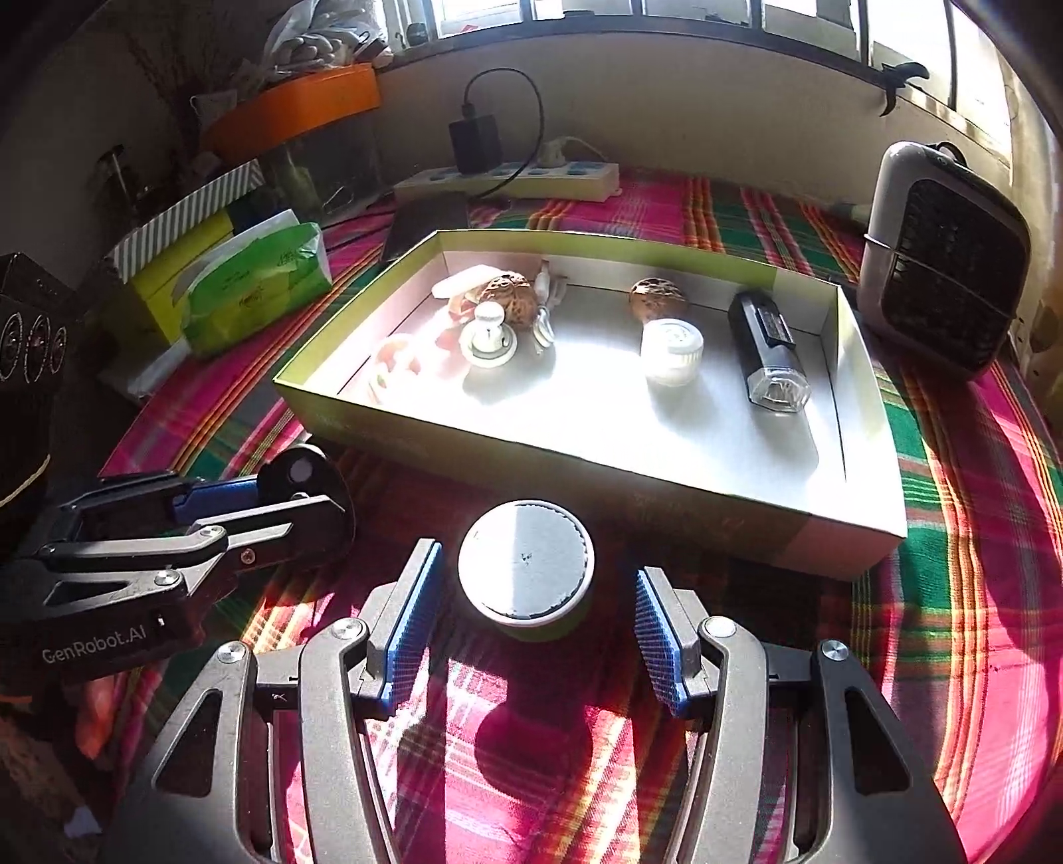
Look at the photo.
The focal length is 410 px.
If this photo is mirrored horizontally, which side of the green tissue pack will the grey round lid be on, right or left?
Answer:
left
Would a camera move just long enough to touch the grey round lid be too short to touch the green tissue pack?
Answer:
yes
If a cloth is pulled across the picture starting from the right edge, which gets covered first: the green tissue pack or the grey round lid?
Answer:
the grey round lid
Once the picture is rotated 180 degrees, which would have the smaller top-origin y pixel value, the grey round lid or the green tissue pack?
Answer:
the grey round lid
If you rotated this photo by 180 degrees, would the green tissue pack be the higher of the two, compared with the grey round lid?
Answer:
no
